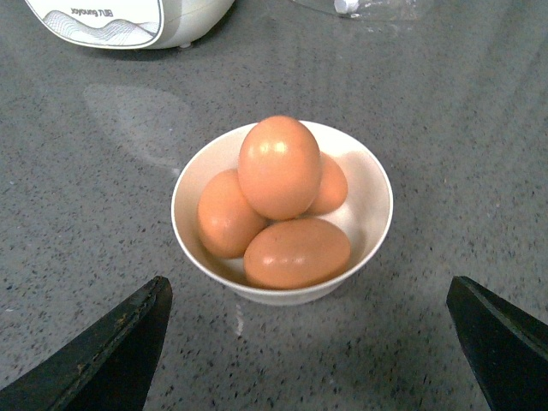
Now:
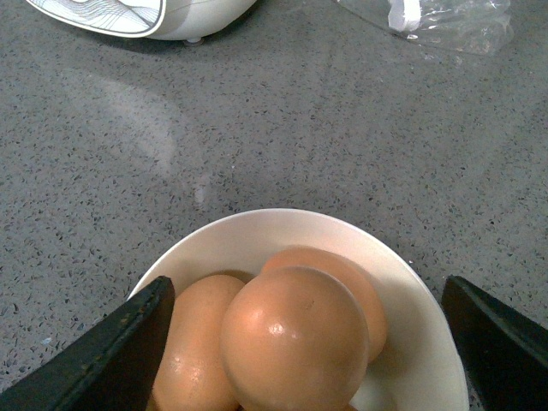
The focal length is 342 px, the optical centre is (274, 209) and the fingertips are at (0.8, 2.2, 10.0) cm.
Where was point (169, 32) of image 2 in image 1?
[167, 39]
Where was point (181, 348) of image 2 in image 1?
[214, 211]
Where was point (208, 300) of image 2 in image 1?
[225, 184]
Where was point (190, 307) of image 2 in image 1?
[213, 193]
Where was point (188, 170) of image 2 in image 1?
[199, 130]
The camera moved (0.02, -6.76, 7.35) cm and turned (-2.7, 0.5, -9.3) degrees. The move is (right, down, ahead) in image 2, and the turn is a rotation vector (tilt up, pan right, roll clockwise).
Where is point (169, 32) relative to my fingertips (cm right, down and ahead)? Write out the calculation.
In image 1: (167, 39)
Lens distortion: small
Without the rotation = (167, 39) rotated by (2.7, -0.5, 9.3) degrees = (192, 2)
Parallax in y = 2 - 32 = -30 px
Pixels from centre = 2 - 209 = -207 px
Depth = (focal length * move down - pixels from centre * move ahead) / parallax = (342 * (-6.76) - (-207) * 7.35) / (-30) = (-2311.92 - (-1521.45)) / (-30) = -790.47 / (-30) = 26.3 cm
Right of the camera ≈ -8.2 cm
Down from the camera ≈ -13.8 cm
Offset = (right, down, depth) - fingertips = (-8.2, -13.8, 26.3) - (0.8, 2.2, 10.0) = (-9.0, -16.0, 16.3) cm
Between the fingers? no
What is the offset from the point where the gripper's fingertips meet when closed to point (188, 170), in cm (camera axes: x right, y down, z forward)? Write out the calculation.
In image 1: (199, 130)
Lens distortion: small
Without the rotation = (199, 130) rotated by (2.7, -0.5, 9.3) degrees = (210, 101)
Parallax in y = 101 - 170 = -69 px
Pixels from centre = 101 - 209 = -108 px
Depth = (focal length * move down - pixels from centre * move ahead) / parallax = (342 * (-6.76) - (-108) * 7.35) / (-69) = (-2311.92 - (-793.8)) / (-69) = -1518.12 / (-69) = 22.0 cm
Right of the camera = (x - centre x) * depth / focal length = (188 - 274) * 22.0 / 342 = -5.5 cm
Down from the camera = (y - centre y) * depth / focal length = (170 - 209) * 22.0 / 342 = -2.5 cm
Offset = (right, down, depth) - fingertips = (-5.5, -2.5, 22.0) - (0.8, 2.2, 10.0) = (-6.3, -4.7, 12.0) cm
Between the fingers? no
